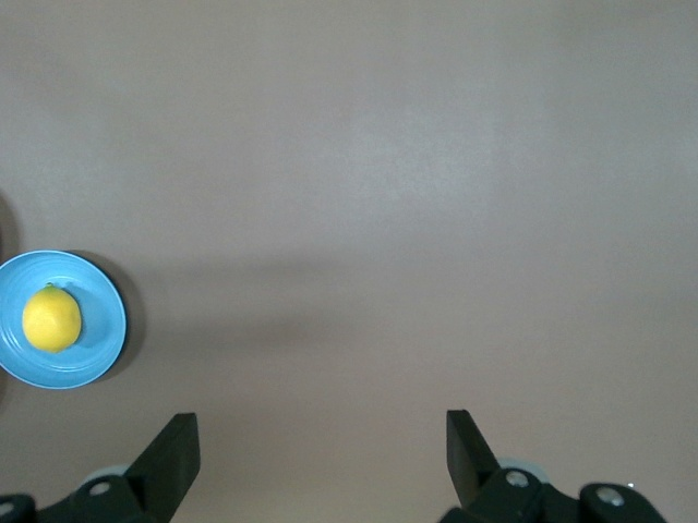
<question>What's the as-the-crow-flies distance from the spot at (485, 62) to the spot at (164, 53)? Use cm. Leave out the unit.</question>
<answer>43.7</answer>
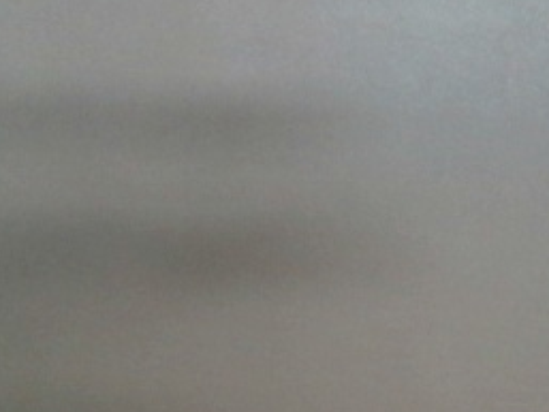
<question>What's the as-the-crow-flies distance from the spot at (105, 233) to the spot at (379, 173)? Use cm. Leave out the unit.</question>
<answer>18.1</answer>
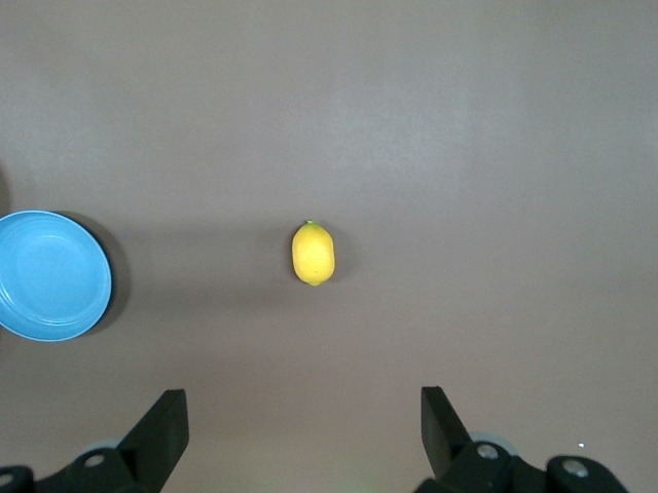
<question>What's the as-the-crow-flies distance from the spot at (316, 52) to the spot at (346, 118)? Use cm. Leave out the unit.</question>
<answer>9.9</answer>
